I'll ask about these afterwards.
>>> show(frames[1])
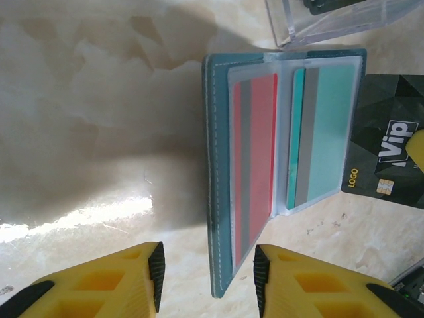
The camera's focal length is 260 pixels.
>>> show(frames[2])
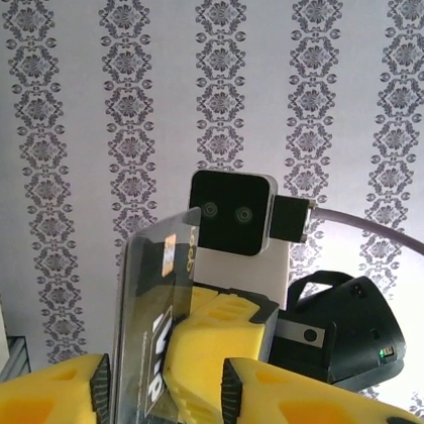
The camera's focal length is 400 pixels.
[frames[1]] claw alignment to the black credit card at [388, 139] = 0.12 meters right and 0.01 meters up
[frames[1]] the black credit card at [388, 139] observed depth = 0.17 meters
